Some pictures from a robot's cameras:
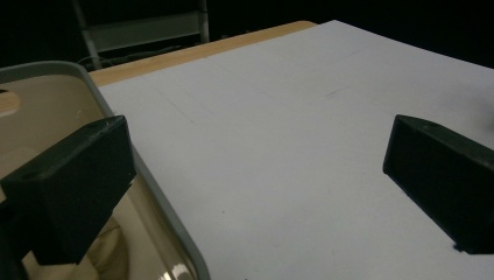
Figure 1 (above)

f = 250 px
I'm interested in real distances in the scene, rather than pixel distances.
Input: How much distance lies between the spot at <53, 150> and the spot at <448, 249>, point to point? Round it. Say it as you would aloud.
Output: Ten inches.
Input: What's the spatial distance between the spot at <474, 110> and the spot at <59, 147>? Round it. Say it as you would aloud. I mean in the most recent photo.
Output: Nineteen inches.
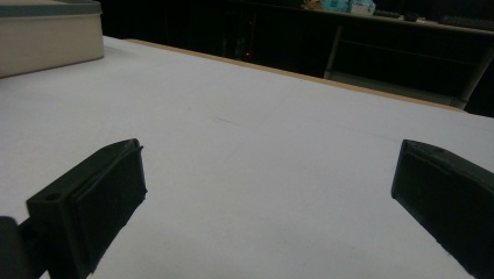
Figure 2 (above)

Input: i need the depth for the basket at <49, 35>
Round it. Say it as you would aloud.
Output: Fourteen inches.
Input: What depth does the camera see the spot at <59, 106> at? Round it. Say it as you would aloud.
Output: Eleven inches.
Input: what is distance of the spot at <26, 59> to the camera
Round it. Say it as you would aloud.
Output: Thirteen inches.
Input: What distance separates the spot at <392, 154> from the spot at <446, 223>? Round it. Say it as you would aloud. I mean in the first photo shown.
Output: One inch.
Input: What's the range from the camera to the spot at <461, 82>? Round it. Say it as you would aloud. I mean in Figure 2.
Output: Sixty-three inches.
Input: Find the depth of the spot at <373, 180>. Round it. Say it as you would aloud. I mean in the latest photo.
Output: Nine inches.
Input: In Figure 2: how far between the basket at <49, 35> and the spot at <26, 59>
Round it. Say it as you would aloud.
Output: Two inches.
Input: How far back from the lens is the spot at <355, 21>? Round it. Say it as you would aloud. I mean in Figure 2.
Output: Fifty-six inches.
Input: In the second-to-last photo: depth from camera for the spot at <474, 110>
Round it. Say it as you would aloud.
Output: Fourteen inches.
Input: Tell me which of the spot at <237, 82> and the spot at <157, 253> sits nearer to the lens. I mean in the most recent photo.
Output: The spot at <157, 253>.
